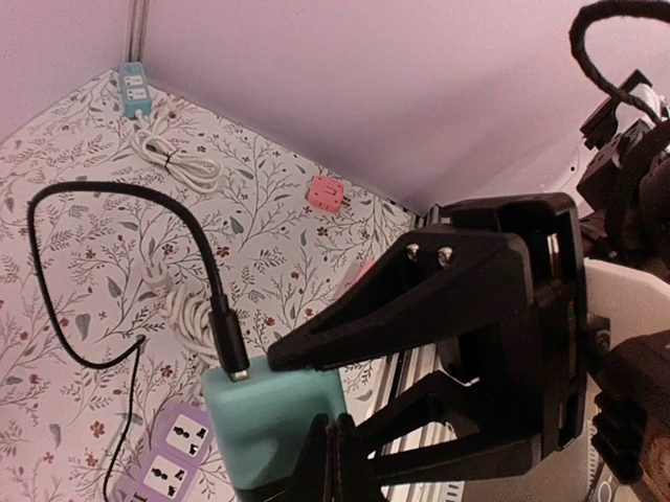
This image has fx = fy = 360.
Q: Less than 0.28 m from the camera: is that where the point at (x=521, y=54) is? Return a boolean.
A: False
Q: How much deeper does the point at (x=278, y=94) sit in the image than the point at (x=613, y=128)? I need it in m. Number only.
A: 0.324
Q: In this picture, how far from the camera is the point at (x=303, y=464)? I need it in m. Number only.
A: 0.069
Q: What's the range from the camera to the point at (x=317, y=137)? I need it in m. Number only.
A: 0.682
Q: How far from the camera would you say the point at (x=549, y=296) is? I need it in m. Number only.
A: 0.095
Q: camera to the point at (x=73, y=143) distance pls
I need it in m. Number only.
A: 0.465
